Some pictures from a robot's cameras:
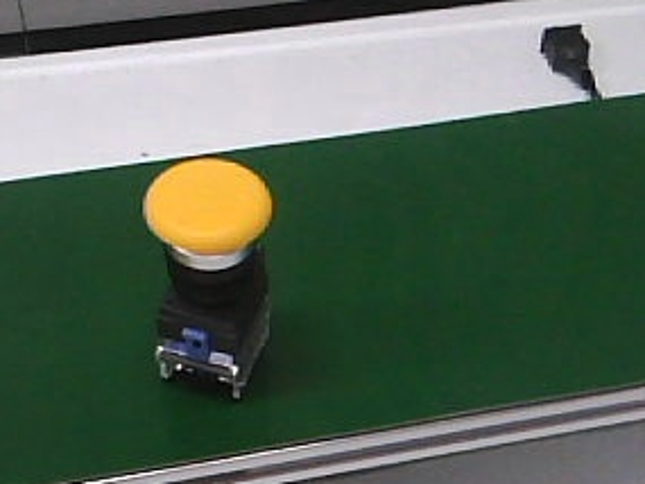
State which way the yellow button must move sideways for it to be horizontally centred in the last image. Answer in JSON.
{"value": "right"}
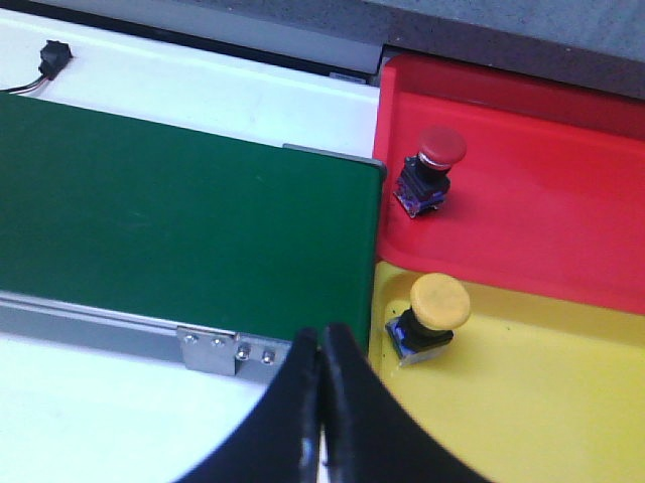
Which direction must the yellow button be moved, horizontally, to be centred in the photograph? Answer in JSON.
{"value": "left"}
